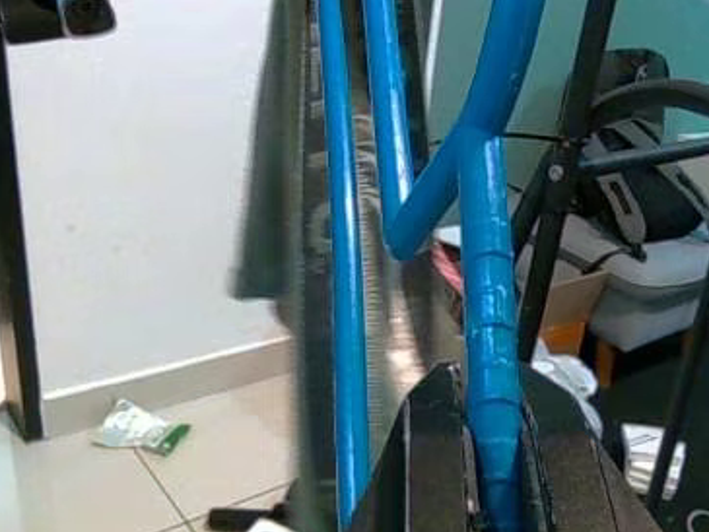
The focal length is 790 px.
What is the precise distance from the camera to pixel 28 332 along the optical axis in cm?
140.9

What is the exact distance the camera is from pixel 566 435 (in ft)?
0.267

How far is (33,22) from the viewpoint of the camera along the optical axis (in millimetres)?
213

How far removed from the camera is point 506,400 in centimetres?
8.4

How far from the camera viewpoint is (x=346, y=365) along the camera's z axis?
12.7 centimetres

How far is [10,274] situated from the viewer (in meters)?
1.367

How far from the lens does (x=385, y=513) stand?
74mm

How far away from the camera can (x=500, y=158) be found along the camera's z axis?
9.7 centimetres

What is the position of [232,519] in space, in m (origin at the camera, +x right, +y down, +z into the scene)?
(-0.200, 0.419, 1.305)

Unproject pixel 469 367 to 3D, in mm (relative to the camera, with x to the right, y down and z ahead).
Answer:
(13, 12, 89)

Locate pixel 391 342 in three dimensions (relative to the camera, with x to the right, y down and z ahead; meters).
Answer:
(0.007, 0.014, 0.142)

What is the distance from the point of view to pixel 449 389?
0.294 feet
